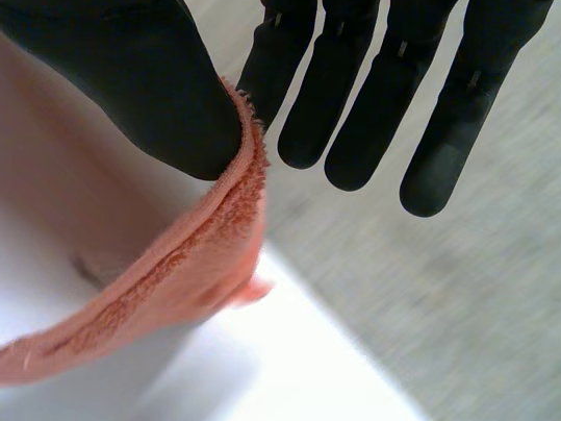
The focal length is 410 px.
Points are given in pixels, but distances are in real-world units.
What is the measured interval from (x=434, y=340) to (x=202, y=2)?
0.567 m

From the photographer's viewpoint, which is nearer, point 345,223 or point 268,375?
point 268,375

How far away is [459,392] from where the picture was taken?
528mm

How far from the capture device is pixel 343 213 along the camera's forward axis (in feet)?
1.818

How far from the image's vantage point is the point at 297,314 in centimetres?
49.6

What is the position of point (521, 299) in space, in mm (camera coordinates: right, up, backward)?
(295, -109, -489)

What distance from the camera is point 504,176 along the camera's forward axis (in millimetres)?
484

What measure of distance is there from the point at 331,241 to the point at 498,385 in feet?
0.912

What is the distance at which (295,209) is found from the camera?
1.894 ft

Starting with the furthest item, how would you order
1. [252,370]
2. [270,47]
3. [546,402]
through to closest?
[546,402] → [252,370] → [270,47]

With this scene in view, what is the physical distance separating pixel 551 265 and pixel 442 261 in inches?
4.84

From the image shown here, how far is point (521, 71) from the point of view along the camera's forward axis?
46.8 cm

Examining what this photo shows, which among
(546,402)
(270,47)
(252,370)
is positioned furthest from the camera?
(546,402)

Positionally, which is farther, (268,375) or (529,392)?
(529,392)

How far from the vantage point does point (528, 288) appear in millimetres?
485

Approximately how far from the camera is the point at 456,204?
1.651 ft

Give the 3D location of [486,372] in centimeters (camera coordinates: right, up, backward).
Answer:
(26.2, -20.6, -51.3)

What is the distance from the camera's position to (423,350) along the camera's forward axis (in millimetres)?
538

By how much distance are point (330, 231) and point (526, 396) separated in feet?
1.044

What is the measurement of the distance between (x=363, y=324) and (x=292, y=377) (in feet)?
0.675

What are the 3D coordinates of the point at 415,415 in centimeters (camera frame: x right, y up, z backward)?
(17.8, -26.8, -53.4)

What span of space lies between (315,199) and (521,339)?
311mm

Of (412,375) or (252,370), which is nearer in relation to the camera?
(252,370)
